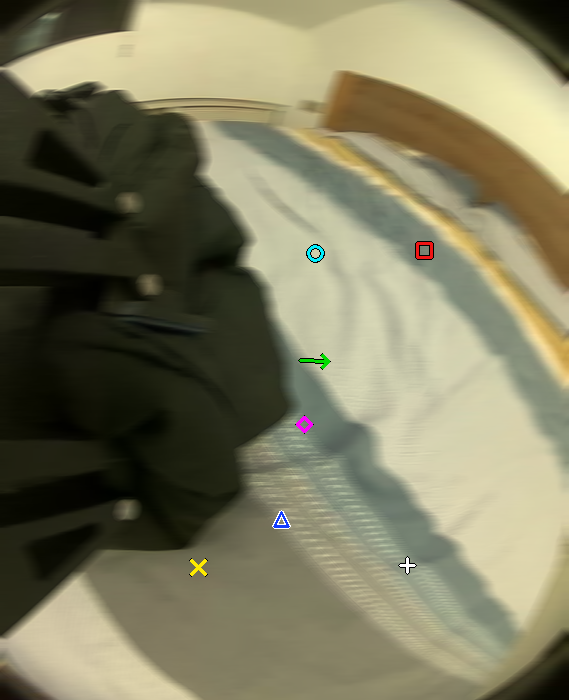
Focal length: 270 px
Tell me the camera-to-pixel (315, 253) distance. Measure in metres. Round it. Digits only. 0.35
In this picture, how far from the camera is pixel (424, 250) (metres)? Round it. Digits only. 0.47
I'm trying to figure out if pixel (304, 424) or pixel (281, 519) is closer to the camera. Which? pixel (281, 519)
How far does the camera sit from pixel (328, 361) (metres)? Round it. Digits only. 0.25
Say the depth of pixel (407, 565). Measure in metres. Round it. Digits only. 0.15
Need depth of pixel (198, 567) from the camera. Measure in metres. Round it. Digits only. 0.13
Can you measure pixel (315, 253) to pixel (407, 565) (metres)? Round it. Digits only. 0.37
